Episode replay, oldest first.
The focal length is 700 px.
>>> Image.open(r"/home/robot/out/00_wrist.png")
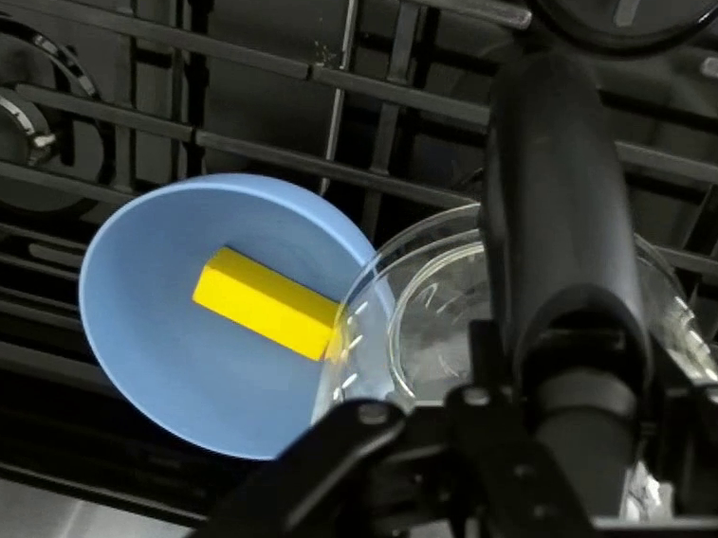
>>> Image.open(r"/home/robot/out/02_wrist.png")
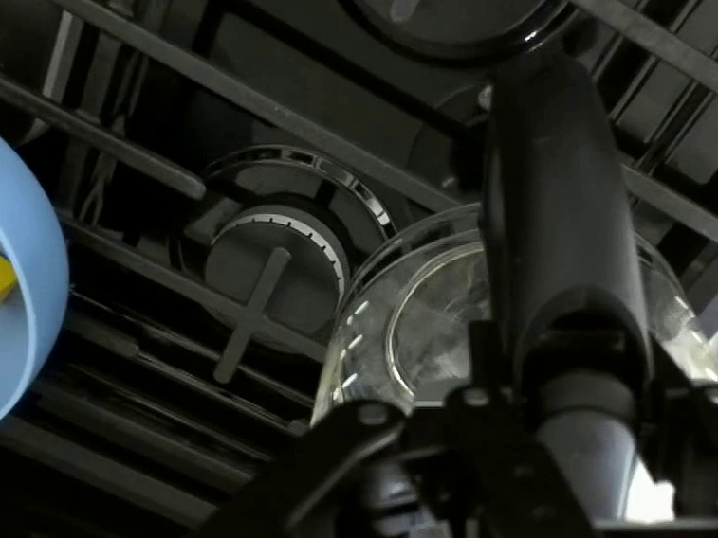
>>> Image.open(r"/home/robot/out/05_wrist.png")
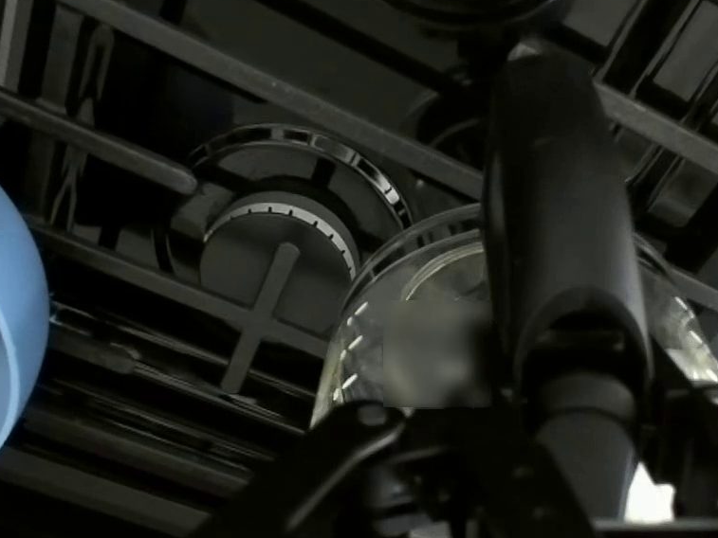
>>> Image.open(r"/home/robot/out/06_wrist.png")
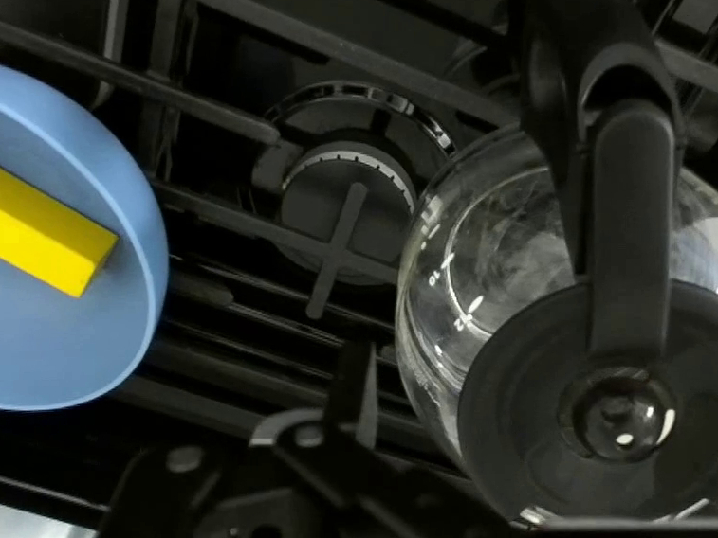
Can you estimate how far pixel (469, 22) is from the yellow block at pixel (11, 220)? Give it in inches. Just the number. 9.3
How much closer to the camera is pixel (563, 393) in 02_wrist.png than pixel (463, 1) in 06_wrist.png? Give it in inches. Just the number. 7.8
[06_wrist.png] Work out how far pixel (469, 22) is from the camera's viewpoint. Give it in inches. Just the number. 13.4
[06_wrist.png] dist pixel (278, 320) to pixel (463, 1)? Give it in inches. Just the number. 8.4
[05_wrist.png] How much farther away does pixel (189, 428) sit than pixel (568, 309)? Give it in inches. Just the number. 9.4
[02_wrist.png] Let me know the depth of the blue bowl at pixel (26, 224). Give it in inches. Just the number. 11.3
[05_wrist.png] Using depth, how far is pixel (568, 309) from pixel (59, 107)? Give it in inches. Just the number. 8.6
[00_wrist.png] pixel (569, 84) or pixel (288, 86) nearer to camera pixel (569, 84)
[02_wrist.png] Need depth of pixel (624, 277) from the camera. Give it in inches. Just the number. 5.8
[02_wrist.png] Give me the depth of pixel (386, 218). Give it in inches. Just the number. 14.8
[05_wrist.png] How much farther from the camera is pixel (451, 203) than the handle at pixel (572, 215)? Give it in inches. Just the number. 7.1
